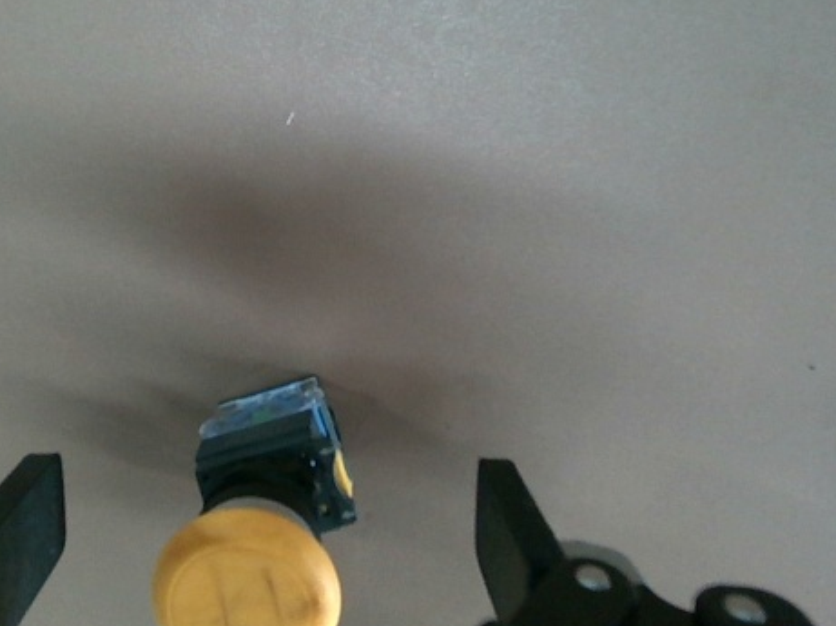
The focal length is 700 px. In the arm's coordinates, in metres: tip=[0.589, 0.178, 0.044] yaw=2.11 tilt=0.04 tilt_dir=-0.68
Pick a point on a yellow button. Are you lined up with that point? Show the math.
Yellow button: pixel (256, 545)
Going straight down, the gripper lands at: (277, 476)
Offset right in the picture ≈ -0.001 m
Offset up in the picture ≈ 0.000 m
Picture right, in the arm's axes = (cos(yaw), sin(yaw)) = (cos(2.11), sin(2.11)) = (-0.513, 0.858)
Picture up, in the arm's axes = (-sin(yaw), cos(yaw)) = (-0.858, -0.513)
Move = offset right × picture right + offset up × picture up = -0.001 × (-0.513, 0.858) + 0.000 × (-0.858, -0.513) = (0.001, -0.001) m
Goal = tip + move = (0.589, 0.178) + (0.001, -0.001) = (0.590, 0.177) m
Distance to move = √(0.001² + (-0.001)²) = 0.001 m
Lined up (within 0.02 m)? 0.001 < 0.02, so yes
